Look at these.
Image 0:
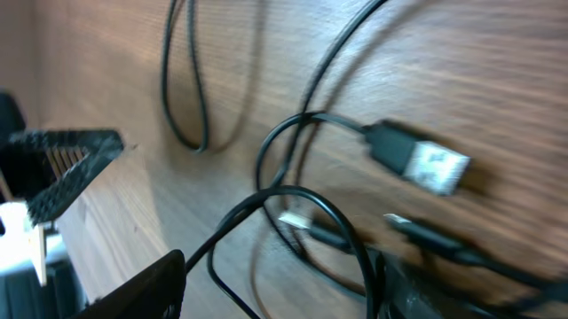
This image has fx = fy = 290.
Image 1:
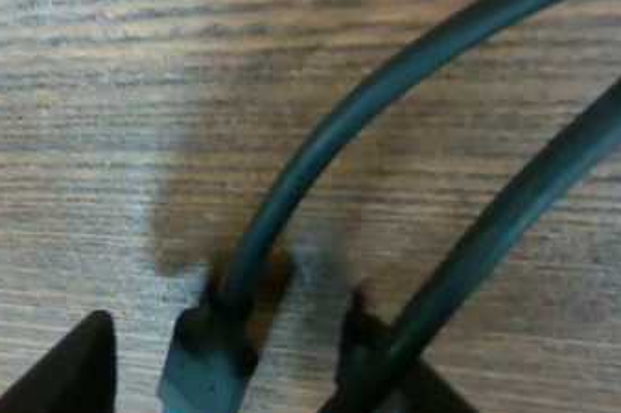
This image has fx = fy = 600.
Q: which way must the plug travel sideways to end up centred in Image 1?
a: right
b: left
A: a
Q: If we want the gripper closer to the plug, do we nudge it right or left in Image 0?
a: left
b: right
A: b
